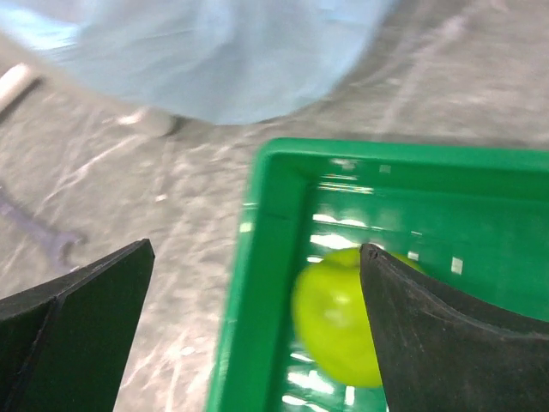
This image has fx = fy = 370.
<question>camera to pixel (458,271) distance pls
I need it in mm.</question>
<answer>about 244 millimetres</answer>
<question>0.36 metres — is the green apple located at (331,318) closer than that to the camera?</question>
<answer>yes</answer>
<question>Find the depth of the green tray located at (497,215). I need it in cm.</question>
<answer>about 23.9 centimetres</answer>
